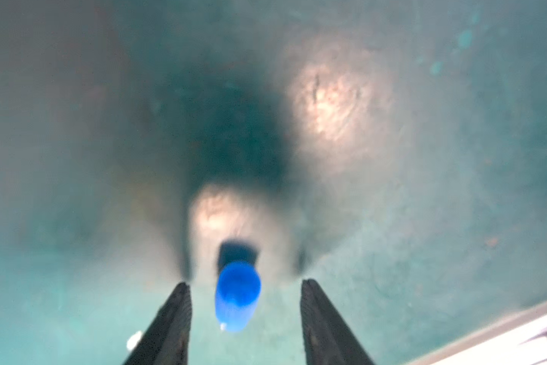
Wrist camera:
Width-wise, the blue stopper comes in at 0.6 inches.
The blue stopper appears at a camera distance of 3.6 inches.
